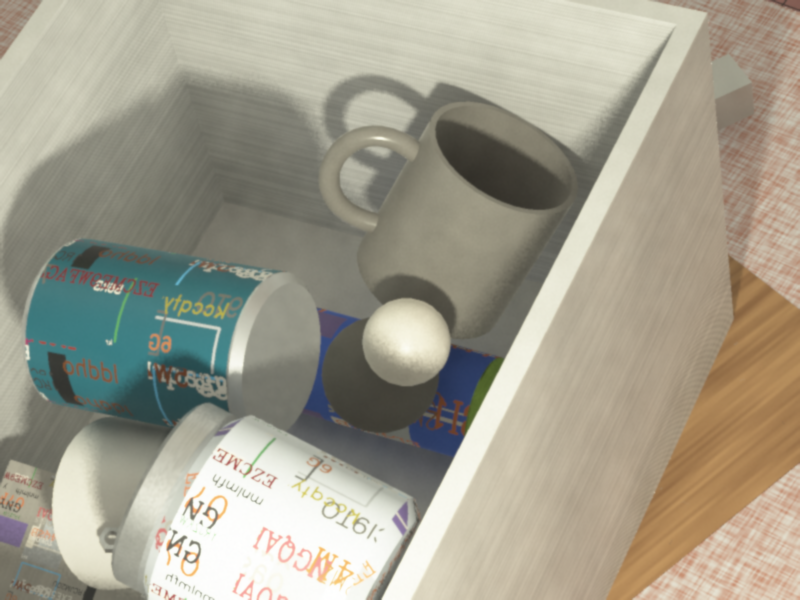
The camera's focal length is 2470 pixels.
depth from camera for the jar near <258, 518>
Roughly is fine. Answer: 93 cm.
How far back from the lens is the surface at <384, 49>? Roughly is fine. Answer: 118 cm.
Measure the mug near <452, 220> to the can near <169, 335>, straight line. Roughly is fine. Answer: 17 cm.
depth from camera for the can near <169, 335>
Roughly is fine. Answer: 102 cm.
What depth would a depth sensor at the camera report for the surface at <347, 235>? Roughly is fine. Answer: 132 cm.
Quick one: how much further out is the surface at <216, 210> than the mug near <452, 220>? Roughly is fine. Answer: 22 cm.
distance from camera to the ball near <406, 342>? Roughly is fine. Answer: 110 cm.
please estimate depth for the surface at <57, 227>
Roughly is fine. Answer: 119 cm.
